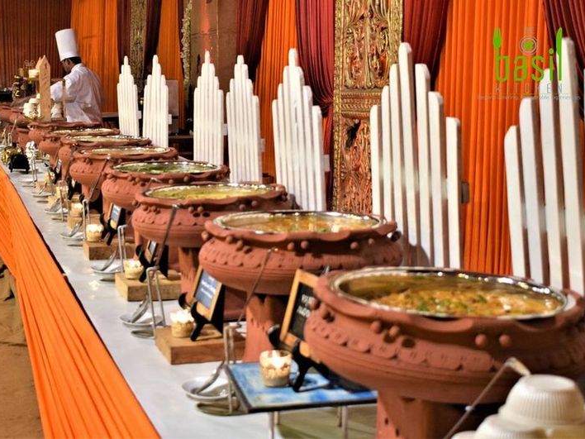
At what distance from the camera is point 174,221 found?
2.05 meters

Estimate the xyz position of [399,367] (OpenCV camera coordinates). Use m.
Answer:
(0.13, 0.18, 1.10)

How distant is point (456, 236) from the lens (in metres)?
2.01

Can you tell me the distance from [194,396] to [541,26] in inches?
79.8

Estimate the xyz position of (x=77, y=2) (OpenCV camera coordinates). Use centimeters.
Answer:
(-351, -353, 1448)

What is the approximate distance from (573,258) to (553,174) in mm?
168

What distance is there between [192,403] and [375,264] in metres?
0.42

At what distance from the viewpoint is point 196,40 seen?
6990mm

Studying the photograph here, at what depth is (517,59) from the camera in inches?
124

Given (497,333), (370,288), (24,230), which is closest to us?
(497,333)

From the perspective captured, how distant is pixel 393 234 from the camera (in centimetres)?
197

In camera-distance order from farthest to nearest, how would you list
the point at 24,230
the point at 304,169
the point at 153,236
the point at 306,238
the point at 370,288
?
the point at 24,230
the point at 304,169
the point at 153,236
the point at 306,238
the point at 370,288

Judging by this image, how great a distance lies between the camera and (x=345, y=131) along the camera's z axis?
4.55 metres

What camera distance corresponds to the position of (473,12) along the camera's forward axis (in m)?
3.46

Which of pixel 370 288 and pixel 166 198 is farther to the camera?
pixel 166 198

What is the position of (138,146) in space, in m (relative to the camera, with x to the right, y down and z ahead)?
(-0.70, -0.33, 4.01)

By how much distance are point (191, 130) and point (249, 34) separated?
1864 mm

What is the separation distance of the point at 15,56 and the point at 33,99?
902 cm

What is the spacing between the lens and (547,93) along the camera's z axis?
173cm

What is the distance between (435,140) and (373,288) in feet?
2.68

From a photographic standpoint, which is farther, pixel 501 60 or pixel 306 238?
pixel 501 60

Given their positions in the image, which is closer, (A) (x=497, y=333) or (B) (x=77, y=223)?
(A) (x=497, y=333)

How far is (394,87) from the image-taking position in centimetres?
225
